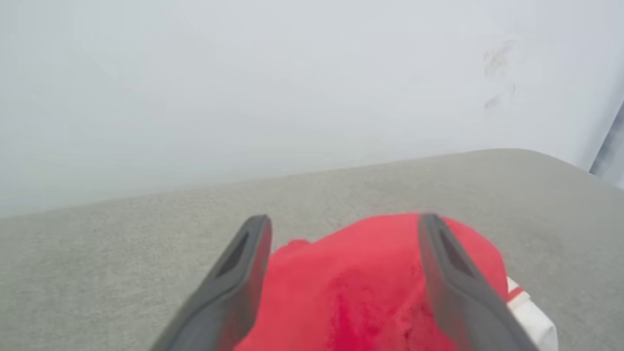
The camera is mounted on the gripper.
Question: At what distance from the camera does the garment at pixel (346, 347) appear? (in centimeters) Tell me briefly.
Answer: The garment at pixel (346, 347) lies at roughly 17 centimeters from the camera.

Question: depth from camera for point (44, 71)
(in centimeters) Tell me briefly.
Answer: In this image, the depth of point (44, 71) is roughly 47 centimeters.

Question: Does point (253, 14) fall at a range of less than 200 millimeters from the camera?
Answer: No

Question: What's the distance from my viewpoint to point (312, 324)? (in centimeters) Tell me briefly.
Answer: Looking through the camera, point (312, 324) is about 18 centimeters away.

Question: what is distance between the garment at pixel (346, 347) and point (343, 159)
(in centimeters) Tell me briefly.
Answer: The distance of the garment at pixel (346, 347) from point (343, 159) is about 53 centimeters.

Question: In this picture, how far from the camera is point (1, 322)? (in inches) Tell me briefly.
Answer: The camera is separated from point (1, 322) by 10 inches.

